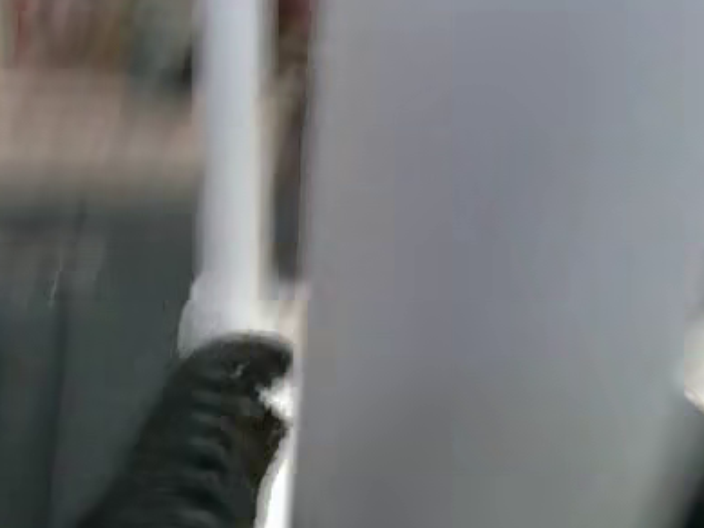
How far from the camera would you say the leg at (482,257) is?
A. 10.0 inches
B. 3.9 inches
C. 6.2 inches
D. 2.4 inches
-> D. 2.4 inches
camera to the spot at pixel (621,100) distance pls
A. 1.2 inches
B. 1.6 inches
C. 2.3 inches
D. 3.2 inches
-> C. 2.3 inches
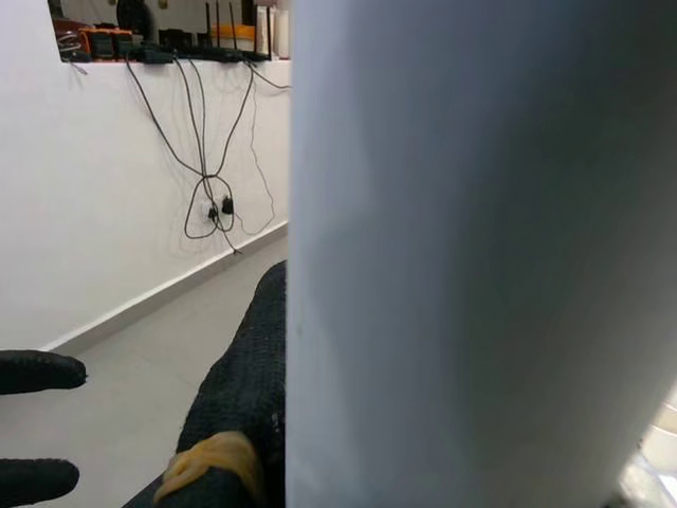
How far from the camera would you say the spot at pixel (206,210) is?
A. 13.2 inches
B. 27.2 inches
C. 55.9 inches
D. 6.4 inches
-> C. 55.9 inches
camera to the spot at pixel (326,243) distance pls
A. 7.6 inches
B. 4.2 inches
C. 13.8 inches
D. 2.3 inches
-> D. 2.3 inches
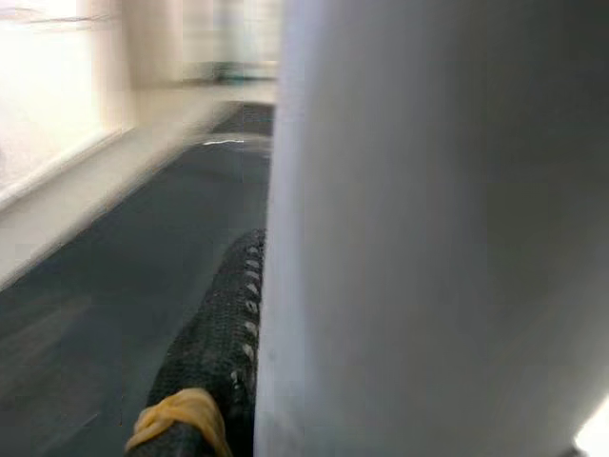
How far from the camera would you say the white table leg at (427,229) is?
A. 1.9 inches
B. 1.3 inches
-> A. 1.9 inches
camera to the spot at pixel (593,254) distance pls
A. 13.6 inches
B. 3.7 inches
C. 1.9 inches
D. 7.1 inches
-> C. 1.9 inches
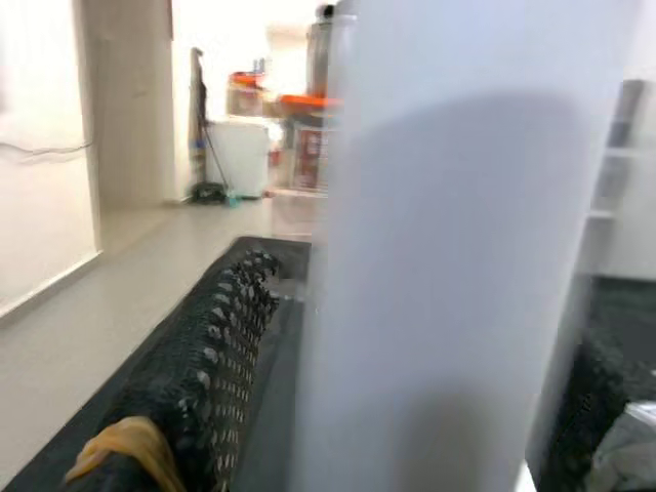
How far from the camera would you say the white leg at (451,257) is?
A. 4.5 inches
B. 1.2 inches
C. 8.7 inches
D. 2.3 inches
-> D. 2.3 inches
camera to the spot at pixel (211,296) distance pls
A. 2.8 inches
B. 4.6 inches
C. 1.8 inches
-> A. 2.8 inches
